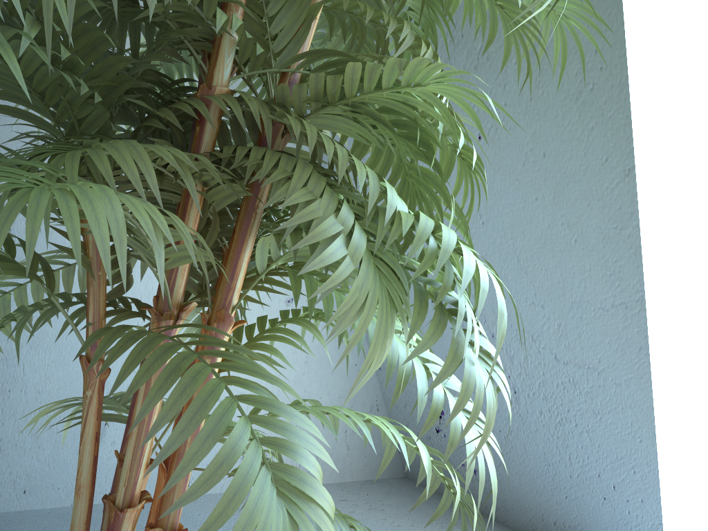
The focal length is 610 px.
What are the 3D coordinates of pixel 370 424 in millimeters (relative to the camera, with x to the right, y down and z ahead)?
(24, 227, 875)

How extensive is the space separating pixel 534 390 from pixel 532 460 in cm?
31

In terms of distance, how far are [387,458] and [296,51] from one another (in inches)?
22.3

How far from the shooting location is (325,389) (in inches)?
92.4

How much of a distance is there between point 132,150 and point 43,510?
154 cm

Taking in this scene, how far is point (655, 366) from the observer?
1616mm

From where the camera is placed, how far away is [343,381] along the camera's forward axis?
7.89 feet

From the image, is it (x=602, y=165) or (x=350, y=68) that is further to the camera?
(x=602, y=165)

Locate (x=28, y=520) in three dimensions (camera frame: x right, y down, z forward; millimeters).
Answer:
(-842, 660, 1584)

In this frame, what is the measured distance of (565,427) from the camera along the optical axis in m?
1.91

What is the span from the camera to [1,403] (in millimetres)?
1569

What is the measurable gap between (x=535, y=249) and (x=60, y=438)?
140 centimetres

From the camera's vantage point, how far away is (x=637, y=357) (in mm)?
1607

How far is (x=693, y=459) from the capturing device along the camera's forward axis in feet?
6.35

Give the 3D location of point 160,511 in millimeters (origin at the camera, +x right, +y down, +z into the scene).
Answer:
(-218, 277, 690)

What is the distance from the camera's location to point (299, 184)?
0.56 meters

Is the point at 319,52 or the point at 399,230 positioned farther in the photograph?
the point at 319,52

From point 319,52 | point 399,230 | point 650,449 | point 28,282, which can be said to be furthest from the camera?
point 650,449

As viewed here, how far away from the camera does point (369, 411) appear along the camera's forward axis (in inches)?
99.6

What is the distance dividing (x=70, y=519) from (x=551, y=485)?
149 centimetres

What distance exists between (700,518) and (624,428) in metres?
0.64

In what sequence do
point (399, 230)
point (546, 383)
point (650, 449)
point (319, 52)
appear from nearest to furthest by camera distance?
point (399, 230), point (319, 52), point (650, 449), point (546, 383)

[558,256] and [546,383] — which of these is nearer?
[558,256]
